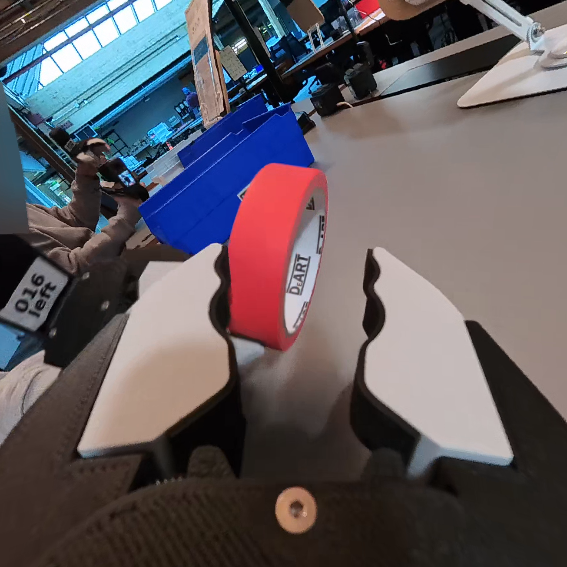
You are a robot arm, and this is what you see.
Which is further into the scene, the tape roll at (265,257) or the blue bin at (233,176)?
the blue bin
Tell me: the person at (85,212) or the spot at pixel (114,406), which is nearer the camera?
the spot at pixel (114,406)
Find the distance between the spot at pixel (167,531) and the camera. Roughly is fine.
about 5 centimeters
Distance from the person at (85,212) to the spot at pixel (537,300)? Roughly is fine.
about 115 centimeters
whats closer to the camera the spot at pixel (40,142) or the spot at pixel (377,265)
the spot at pixel (377,265)
